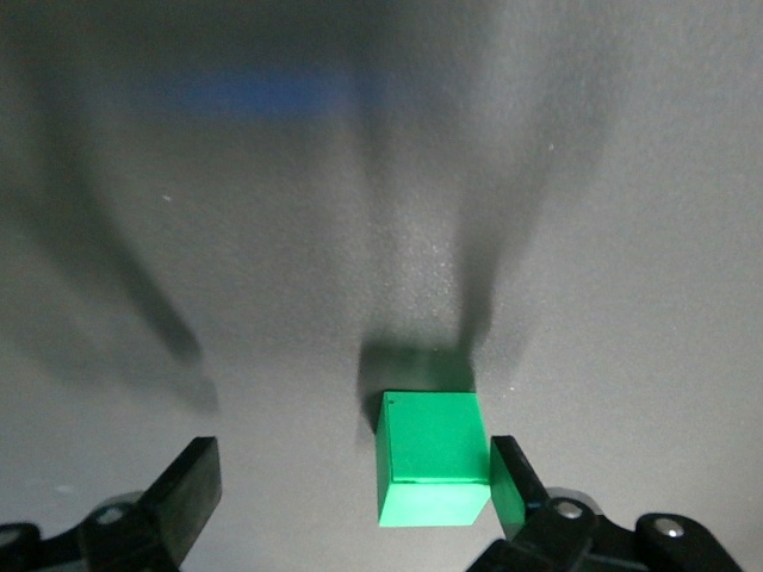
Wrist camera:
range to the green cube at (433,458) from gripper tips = 3.2 centimeters
